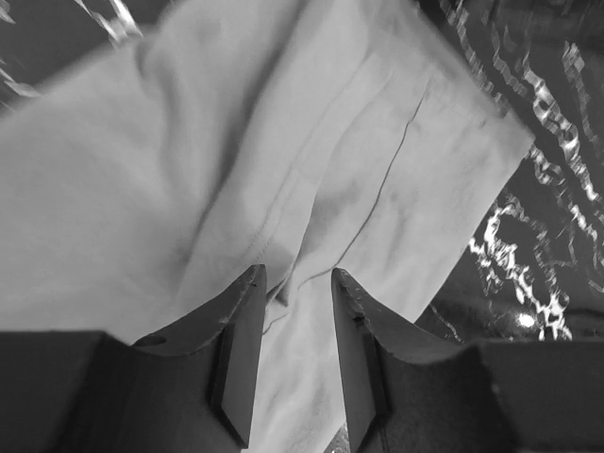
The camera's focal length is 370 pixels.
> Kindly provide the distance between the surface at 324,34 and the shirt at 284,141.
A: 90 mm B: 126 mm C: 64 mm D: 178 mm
C
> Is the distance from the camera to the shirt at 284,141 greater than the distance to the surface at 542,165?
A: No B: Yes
A
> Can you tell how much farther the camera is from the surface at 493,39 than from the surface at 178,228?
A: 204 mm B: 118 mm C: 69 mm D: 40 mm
B
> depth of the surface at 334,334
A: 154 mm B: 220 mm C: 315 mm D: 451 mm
B
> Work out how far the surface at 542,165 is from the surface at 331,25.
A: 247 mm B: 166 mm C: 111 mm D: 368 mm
A
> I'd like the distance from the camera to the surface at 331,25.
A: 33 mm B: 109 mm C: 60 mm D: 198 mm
D
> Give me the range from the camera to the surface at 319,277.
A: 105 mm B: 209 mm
B
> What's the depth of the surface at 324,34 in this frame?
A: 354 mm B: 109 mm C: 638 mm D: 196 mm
D
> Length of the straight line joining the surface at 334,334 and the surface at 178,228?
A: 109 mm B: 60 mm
A
